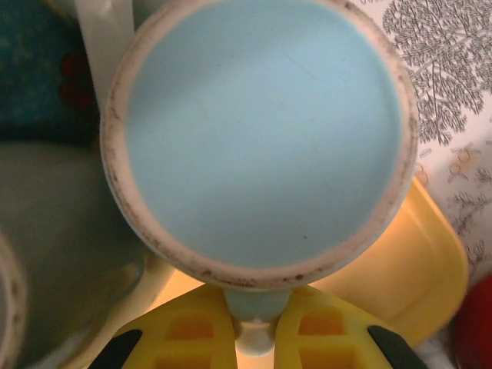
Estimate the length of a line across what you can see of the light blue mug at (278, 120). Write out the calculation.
Physical span ≈ 5.7 cm
Opposite edges: (144, 241), (380, 31)
Span in pixels = √((380 − 144)² + (241 − 31)²) = 316 px
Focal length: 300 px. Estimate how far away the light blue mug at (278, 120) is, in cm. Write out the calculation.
Depth = focal length × physical span ÷ span in pixels = 300 × 5.7 ÷ 316 = 5.4 cm
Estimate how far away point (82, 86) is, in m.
0.120
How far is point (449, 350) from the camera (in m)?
0.167
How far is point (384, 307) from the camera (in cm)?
16.2
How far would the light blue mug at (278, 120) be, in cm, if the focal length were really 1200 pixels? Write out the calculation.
Depth = focal length × physical span ÷ span in pixels = 1200 × 5.7 ÷ 316 = 21.6 cm
